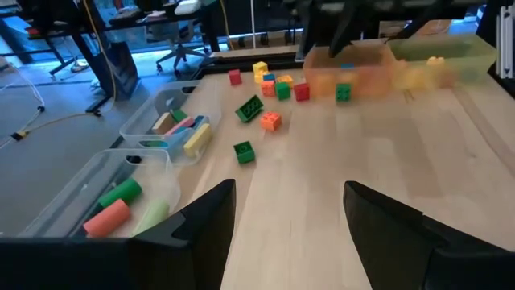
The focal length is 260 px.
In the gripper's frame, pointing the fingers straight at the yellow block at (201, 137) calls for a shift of 12.7 cm to the left and 10.1 cm down.
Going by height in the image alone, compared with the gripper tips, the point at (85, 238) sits lower.
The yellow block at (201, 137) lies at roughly 51.4 cm from the camera.
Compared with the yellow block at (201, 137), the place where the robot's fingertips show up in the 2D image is lower.
